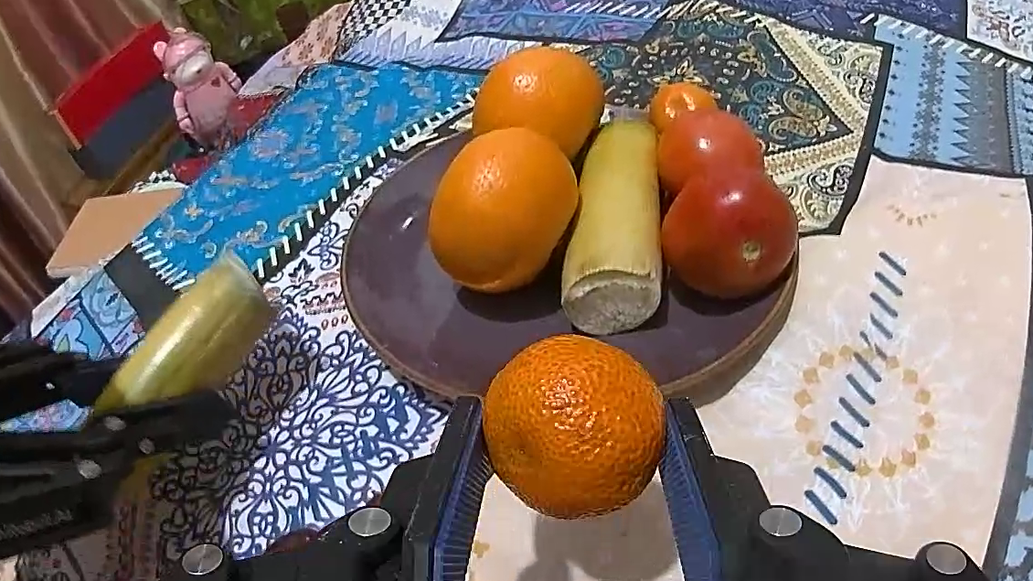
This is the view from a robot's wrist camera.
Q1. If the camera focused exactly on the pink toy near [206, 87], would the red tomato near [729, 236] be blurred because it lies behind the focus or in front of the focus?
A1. in front of the focus

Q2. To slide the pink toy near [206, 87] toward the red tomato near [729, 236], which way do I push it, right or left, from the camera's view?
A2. right

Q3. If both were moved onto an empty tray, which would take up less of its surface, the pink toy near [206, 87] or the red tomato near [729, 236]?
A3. the red tomato

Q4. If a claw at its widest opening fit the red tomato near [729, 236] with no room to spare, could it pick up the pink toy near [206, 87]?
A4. no

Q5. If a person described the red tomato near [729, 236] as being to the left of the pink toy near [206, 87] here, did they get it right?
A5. no

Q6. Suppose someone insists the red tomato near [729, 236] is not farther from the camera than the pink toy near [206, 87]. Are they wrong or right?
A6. right

